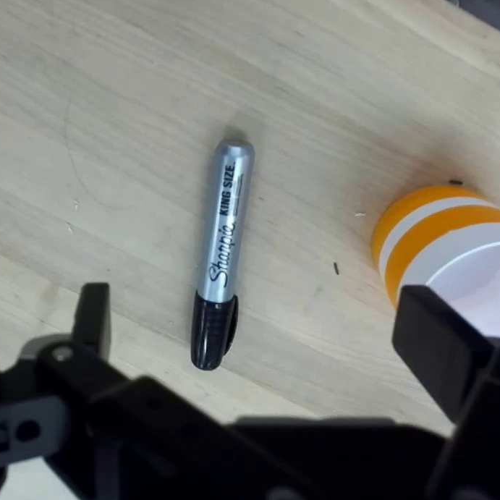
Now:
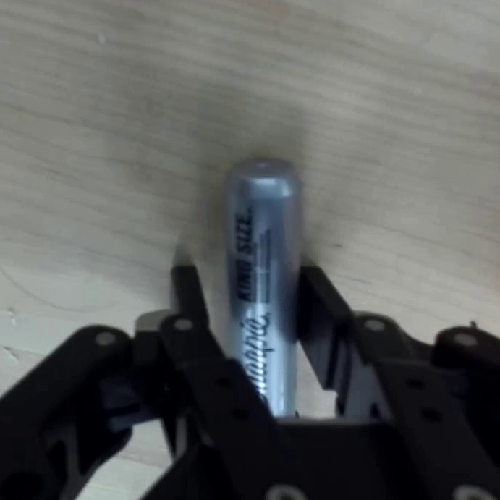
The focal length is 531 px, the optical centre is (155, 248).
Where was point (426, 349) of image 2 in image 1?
on the gripper
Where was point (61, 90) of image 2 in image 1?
[130, 84]
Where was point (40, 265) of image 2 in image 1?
[98, 176]
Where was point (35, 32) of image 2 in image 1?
[124, 54]
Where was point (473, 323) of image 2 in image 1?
[336, 264]
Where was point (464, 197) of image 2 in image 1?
[332, 183]
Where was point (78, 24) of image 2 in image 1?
[145, 54]
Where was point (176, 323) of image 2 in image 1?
on the gripper
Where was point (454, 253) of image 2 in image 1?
[325, 216]
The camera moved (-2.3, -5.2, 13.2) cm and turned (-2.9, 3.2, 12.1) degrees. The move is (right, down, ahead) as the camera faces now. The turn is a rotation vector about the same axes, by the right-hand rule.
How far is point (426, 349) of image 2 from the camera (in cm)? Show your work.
Match in image 1: it moves with the camera, so can't triangulate
Depth ≈ 12.9 cm
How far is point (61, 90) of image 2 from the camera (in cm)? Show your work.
Match in image 1: (130, 84)
Lens distortion: small
With the camera's turn undone = (130, 84) rotated by (2.9, -3.2, -12.1) degrees = (62, 65)
Shift in y = 65 − 90 = -25 px
Pixels from centre = 65 − 248 = -183 px
Depth = (focal length × move down − pixels from centre × move ahead) ÷ shift = (531 × (-5.2) − (-183) × 13.2) ÷ (-25) = (-2761.2 − (-2415.6)) ÷ (-25) = -345.6 ÷ (-25) = 13.8 cm
